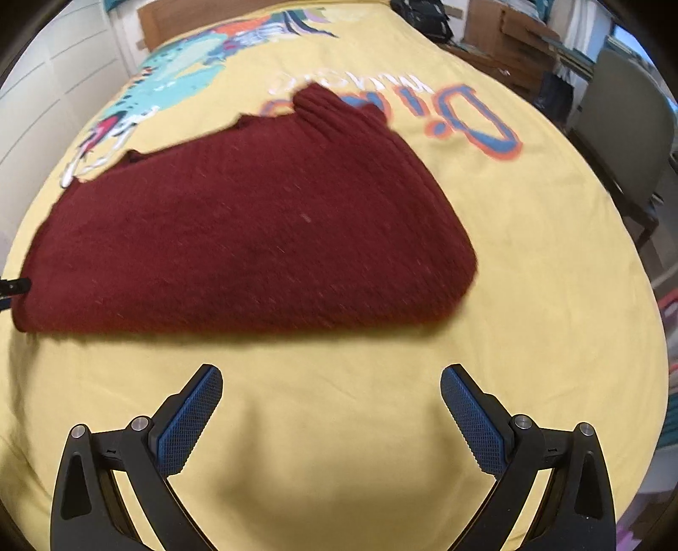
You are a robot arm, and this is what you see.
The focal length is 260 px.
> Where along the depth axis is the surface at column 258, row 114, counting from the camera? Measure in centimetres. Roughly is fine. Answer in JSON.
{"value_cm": 27}
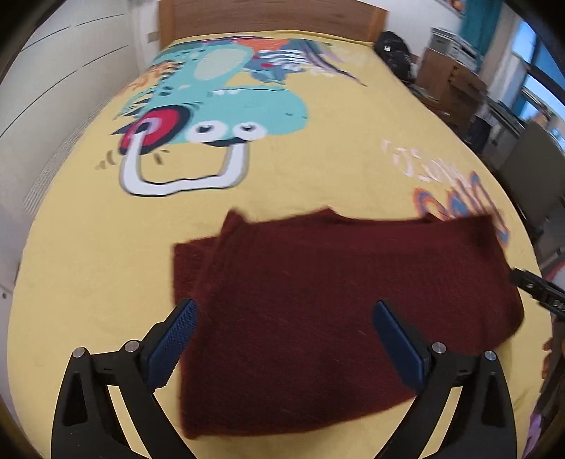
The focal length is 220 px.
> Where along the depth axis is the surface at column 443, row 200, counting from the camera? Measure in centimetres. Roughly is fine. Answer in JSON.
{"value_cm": 34}
